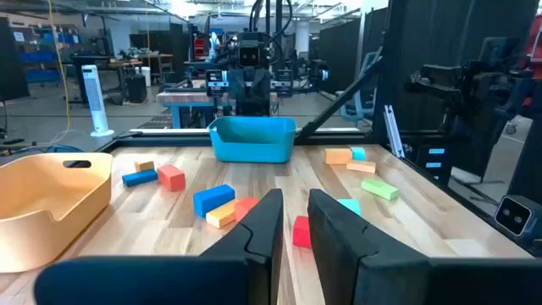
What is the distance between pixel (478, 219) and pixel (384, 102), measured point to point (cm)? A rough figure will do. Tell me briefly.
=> The Euclidean distance from pixel (478, 219) to pixel (384, 102) measures 40 cm.
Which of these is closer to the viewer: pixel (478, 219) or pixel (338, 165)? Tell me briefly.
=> Between pixel (478, 219) and pixel (338, 165), the lens is nearest to pixel (478, 219).
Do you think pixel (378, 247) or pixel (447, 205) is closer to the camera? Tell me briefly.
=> Of pixel (378, 247) and pixel (447, 205), the camera is closer to pixel (378, 247).
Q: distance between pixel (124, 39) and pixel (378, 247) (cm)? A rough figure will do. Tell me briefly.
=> As the crow flies, pixel (124, 39) to pixel (378, 247) is 560 cm.
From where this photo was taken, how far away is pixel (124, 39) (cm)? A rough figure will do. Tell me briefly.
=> From where the picture was taken, pixel (124, 39) is about 464 cm away.
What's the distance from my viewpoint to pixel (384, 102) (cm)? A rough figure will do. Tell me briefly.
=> Measured from the camera, pixel (384, 102) is 75 cm away.
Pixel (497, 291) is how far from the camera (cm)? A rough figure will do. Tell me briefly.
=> From the viewpoint of this photo, pixel (497, 291) is 4 cm away.
